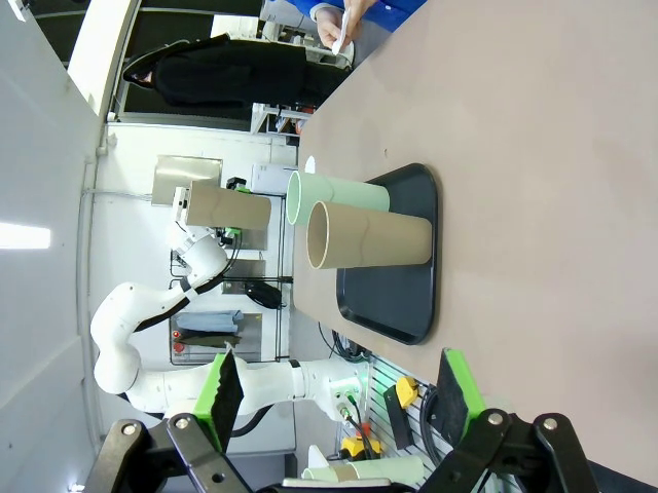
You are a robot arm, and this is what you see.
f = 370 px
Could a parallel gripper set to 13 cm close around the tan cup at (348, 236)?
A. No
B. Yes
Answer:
B.
